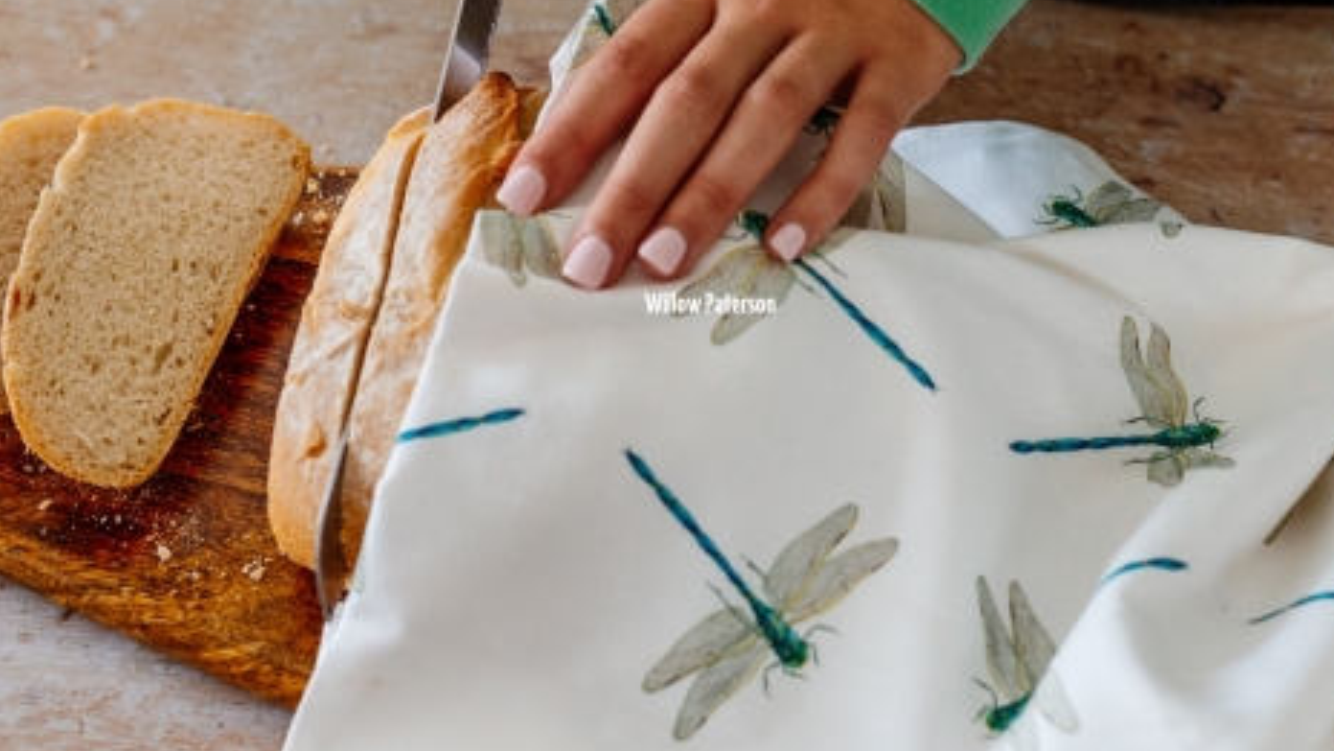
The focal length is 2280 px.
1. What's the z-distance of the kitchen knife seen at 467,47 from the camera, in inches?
I'd estimate 25 in.
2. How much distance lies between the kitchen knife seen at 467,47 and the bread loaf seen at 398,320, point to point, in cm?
About 9 cm, straight-line.
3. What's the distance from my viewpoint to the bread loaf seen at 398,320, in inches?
Maybe 23 in.
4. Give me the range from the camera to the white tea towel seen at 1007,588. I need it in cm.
Roughly 57 cm.
